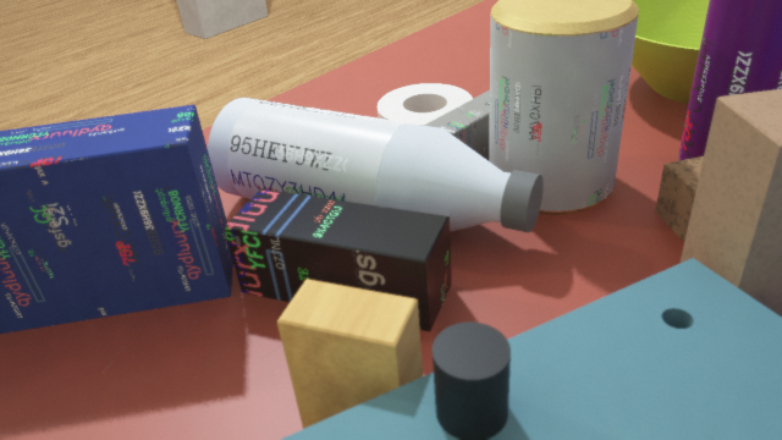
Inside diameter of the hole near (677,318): 11 millimetres
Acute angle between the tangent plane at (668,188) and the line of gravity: 0 deg
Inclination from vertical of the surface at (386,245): 90 deg
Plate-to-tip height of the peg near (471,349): 29 millimetres
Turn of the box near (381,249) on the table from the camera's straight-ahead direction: 66 deg
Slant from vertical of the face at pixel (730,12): 0 deg
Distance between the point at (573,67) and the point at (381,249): 131 millimetres
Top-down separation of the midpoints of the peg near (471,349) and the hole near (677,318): 87 millimetres
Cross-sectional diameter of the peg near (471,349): 24 millimetres
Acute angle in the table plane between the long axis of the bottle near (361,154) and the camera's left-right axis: 27 deg
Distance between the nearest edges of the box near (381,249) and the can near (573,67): 74 millimetres
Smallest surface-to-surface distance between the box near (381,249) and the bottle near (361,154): 14 millimetres
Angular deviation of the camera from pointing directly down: 55 deg
